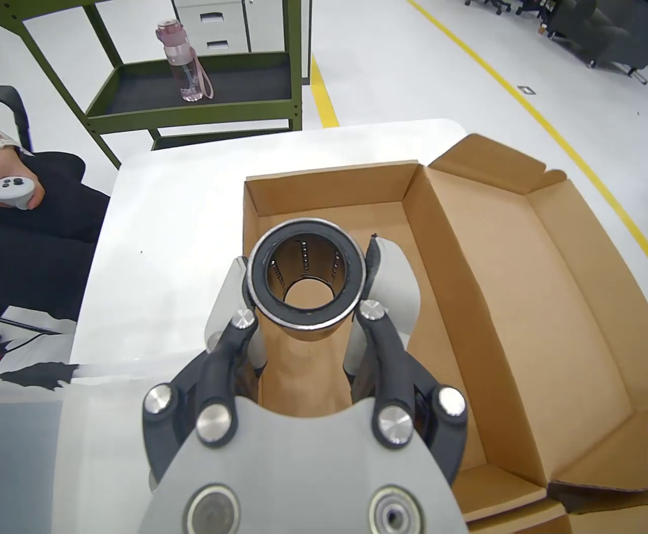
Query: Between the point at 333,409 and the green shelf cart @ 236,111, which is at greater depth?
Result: the green shelf cart @ 236,111
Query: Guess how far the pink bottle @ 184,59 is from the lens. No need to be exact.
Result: 69 cm
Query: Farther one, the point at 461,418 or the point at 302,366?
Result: the point at 302,366
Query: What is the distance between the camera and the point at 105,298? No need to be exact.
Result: 29 cm
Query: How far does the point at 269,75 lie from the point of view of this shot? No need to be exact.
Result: 84 cm
